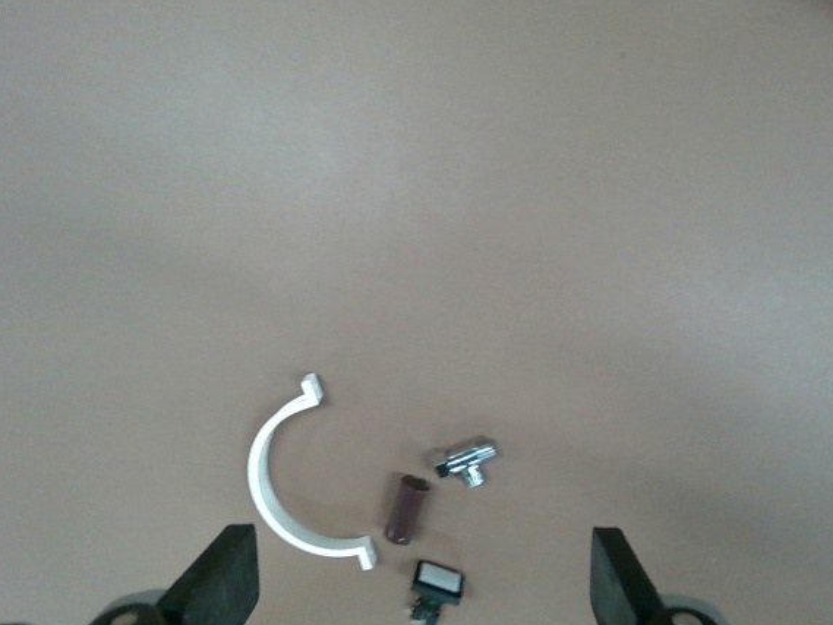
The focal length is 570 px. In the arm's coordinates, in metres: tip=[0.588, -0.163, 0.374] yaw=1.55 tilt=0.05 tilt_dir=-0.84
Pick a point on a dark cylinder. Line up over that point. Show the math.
Dark cylinder: pixel (401, 524)
Spot straight below the gripper: (464, 360)
Gap right in the picture ≈ -0.063 m
Gap up in the picture ≈ -0.156 m
Picture right, in the arm's axes = (cos(yaw), sin(yaw)) = (cos(1.55), sin(1.55)) = (0.021, 1.000)
Picture up, in the arm's axes = (-sin(yaw), cos(yaw)) = (-1.000, 0.021)
Move = gap right × picture right + gap up × picture up = -0.063 × (0.021, 1.000) + (-0.156) × (-1.000, 0.021) = (0.155, -0.066) m
New position = tip + move = (0.588, -0.163) + (0.155, -0.066) = (0.743, -0.229) m
Distance to move = √(0.155² + (-0.066)²) = 0.168 m
Already lined up (within 0.02 m)? 0.168 ≥ 0.02, so no
